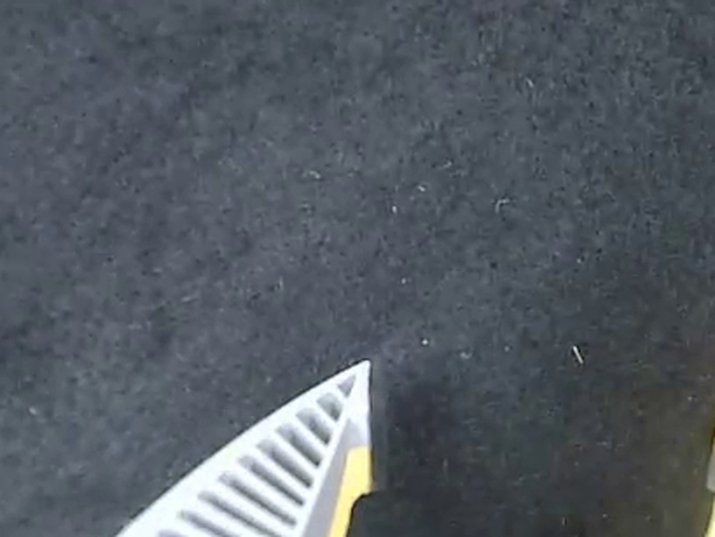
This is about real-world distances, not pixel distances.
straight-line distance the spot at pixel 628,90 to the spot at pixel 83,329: 0.12 m
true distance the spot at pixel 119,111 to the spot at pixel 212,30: 0.02 m
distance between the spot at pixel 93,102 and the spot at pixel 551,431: 0.11 m
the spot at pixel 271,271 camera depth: 0.15 m
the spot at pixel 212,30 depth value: 0.15 m
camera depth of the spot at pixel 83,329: 0.14 m
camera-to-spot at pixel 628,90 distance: 0.16 m
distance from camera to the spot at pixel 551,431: 0.16 m
